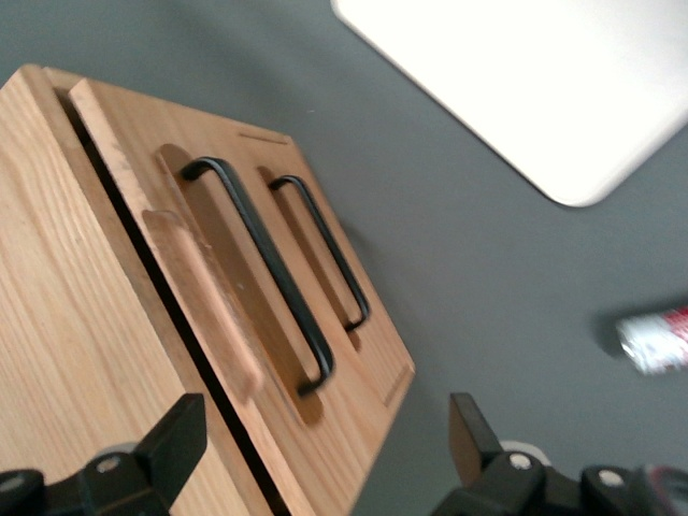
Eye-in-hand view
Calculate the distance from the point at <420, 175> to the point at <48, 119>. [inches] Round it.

In the real scene, the point at <420, 175> and the point at <48, 119> are separated by 14 inches, point to point.

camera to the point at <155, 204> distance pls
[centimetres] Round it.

From the lens, the point at <155, 204> is about 23 centimetres away.

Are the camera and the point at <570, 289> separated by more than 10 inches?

yes

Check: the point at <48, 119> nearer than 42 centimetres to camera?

yes

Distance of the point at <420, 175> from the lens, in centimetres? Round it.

From where the picture was taken, the point at <420, 175> is about 49 centimetres away.

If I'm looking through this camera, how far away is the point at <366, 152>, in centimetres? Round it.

The distance from the camera to the point at <366, 152> is 50 centimetres.

